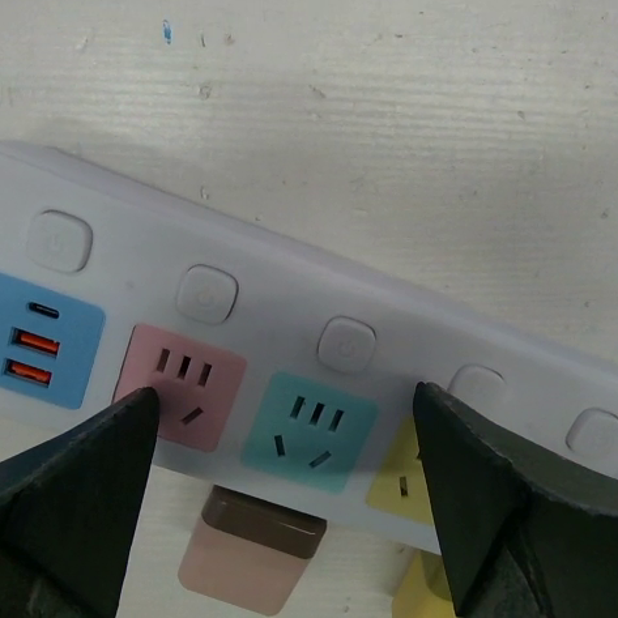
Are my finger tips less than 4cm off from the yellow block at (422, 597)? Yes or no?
No.
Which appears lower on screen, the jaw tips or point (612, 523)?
Point (612, 523).
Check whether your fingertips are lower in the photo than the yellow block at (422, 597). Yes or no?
No.
